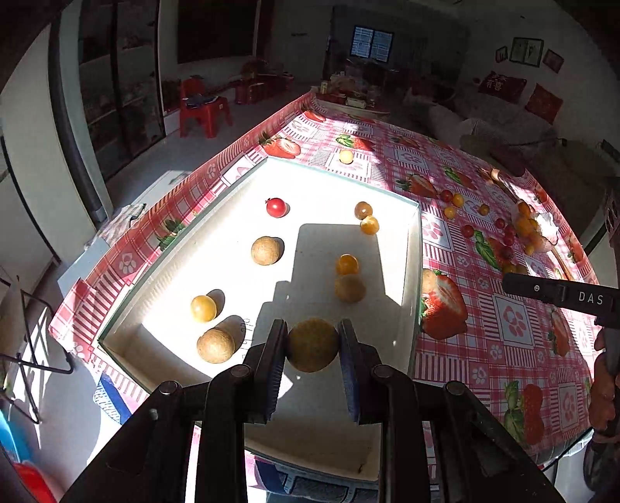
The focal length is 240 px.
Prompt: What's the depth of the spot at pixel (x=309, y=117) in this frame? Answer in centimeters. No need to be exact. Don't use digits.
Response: fifty-two centimetres

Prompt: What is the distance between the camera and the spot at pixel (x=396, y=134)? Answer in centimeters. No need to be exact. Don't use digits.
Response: fifty-five centimetres

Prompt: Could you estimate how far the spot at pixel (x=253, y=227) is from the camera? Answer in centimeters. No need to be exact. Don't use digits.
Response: twenty-five centimetres

